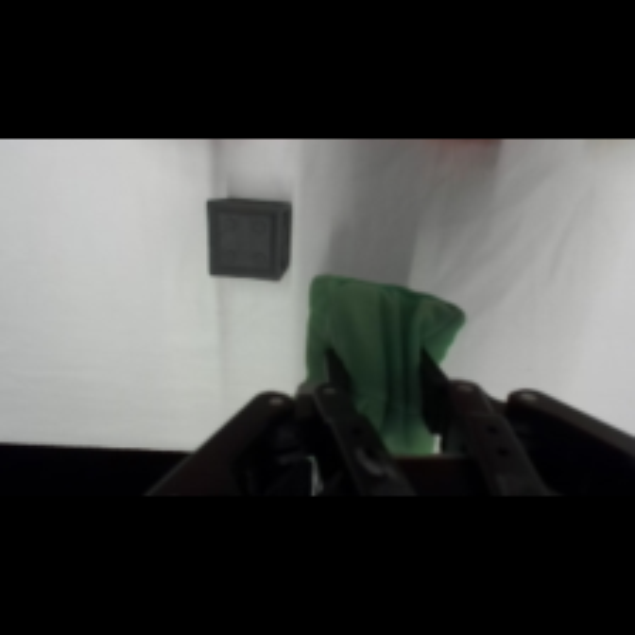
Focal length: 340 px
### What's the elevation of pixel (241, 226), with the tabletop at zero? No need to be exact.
Its height is 5 centimeters.

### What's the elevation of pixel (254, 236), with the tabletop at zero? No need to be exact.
It's 5 centimeters up.

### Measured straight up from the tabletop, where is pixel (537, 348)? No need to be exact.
Its height is 0 centimeters.

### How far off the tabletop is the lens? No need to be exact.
The camera is at 31 centimeters.

